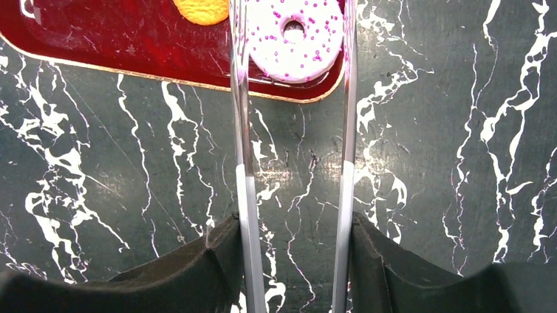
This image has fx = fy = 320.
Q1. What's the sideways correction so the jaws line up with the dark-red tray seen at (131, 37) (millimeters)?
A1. Around 123 millimeters left.

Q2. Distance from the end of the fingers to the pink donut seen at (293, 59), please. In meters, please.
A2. Distance is 0.117 meters.

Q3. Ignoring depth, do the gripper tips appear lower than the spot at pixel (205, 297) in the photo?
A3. No.

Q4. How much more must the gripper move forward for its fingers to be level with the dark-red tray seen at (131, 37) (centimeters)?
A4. Around 14.8 centimeters to go.

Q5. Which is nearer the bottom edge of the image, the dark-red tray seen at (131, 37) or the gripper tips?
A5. The gripper tips are nearer the bottom of the image than the dark-red tray seen at (131, 37).

